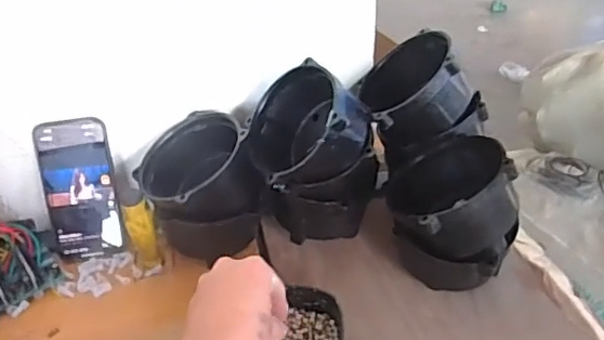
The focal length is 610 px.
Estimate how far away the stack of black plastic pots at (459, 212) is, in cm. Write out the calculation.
Opposite edges: (454, 134), (454, 290)
Actual size across the view ≈ 16.5 cm
Size in the image = 290 - 134 = 156 px
Depth = focal length * actual size / size in the image = 610 * 16.5 / 156 = 64.5 cm
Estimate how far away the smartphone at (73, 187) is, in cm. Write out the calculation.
Opposite edges: (67, 119), (95, 256)
Actual size across the view ≈ 16.1 cm
Size in the image = sqrt((95 - 67)^2 + (256 - 119)^2) = 140 px
Depth = focal length * actual size / size in the image = 610 * 16.1 / 140 = 70.2 cm
